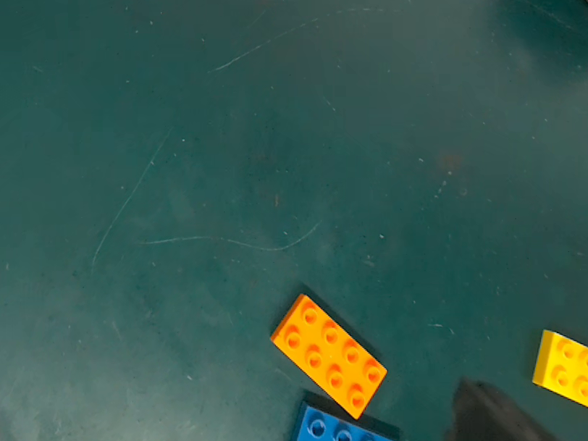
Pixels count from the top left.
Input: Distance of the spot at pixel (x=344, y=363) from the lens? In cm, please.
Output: about 31.1cm
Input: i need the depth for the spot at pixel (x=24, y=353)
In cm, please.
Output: about 26.8cm
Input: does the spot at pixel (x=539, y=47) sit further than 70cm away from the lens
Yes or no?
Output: no
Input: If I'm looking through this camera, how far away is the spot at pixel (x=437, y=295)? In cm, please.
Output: about 33.4cm
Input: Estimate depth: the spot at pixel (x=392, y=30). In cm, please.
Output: about 33.6cm
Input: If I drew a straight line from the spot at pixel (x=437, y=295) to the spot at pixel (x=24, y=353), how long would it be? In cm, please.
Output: about 25.0cm
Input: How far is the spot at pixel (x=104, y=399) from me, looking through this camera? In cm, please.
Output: about 27.9cm
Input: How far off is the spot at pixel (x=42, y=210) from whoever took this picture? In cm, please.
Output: about 27.1cm
